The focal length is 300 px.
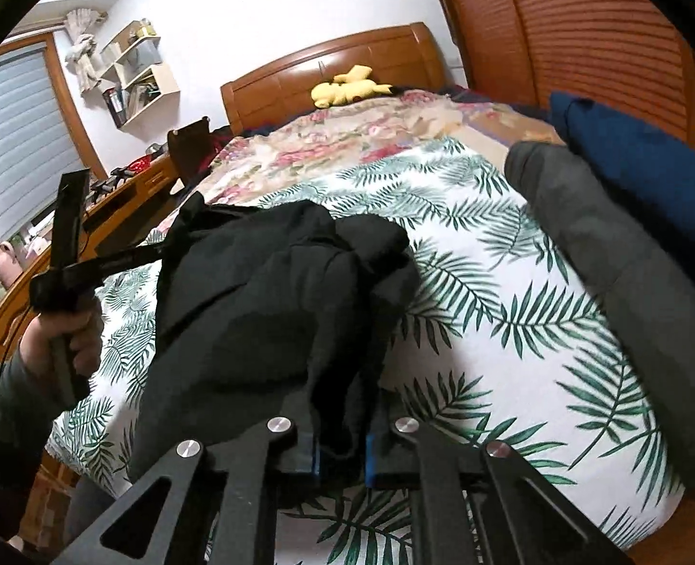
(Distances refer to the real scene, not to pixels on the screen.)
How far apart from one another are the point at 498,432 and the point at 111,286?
0.812 meters

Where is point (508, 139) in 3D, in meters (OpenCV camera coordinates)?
(0.289, -0.261, 0.436)

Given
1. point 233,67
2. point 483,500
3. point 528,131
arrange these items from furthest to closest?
point 233,67
point 528,131
point 483,500

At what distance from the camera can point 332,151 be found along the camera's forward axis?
85.8cm

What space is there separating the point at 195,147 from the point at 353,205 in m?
1.321

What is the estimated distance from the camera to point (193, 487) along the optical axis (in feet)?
0.169

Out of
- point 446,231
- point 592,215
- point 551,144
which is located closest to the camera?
point 592,215

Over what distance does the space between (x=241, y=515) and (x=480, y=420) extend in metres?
0.157

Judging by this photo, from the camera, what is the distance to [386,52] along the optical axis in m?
1.363

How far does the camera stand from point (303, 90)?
1521mm

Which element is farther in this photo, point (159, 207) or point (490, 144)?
point (159, 207)

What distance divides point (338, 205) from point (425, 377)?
0.360 metres

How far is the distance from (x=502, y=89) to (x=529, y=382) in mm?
1233

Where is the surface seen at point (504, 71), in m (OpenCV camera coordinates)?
(0.599, -0.817, 0.805)

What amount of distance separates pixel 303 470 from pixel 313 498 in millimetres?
123

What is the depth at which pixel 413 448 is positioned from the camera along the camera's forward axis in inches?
2.74

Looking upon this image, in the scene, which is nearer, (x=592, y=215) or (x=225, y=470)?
(x=225, y=470)

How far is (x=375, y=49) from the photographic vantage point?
1.359 m

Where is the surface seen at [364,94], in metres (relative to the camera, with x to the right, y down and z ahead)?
(0.094, -1.016, 1.369)

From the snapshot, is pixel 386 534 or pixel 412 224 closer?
pixel 386 534

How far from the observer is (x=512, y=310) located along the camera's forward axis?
8.33 inches

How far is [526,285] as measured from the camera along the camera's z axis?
222mm

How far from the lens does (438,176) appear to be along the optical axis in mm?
452
